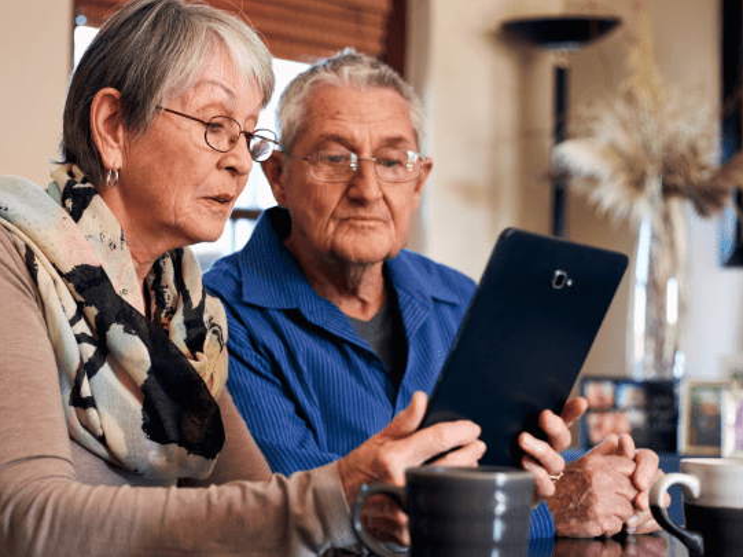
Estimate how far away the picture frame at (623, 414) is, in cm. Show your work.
Edge pixels: (583, 416), (679, 416)
True size ≈ 26.1 cm
Size in the image = 679 − 583 = 96 px
Focal length ≈ 900 px
Depth = focal length × true size / size in the image = 900 × 26.1 / 96 = 244.7 cm
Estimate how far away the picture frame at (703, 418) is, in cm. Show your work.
Edge pixels: (705, 380), (701, 457)
True size ≈ 20.2 cm
Size in the image = √((705 − 701)² + (457 − 380)²) = 77 px
Depth = focal length × true size / size in the image = 900 × 20.2 / 77 = 236.1 cm
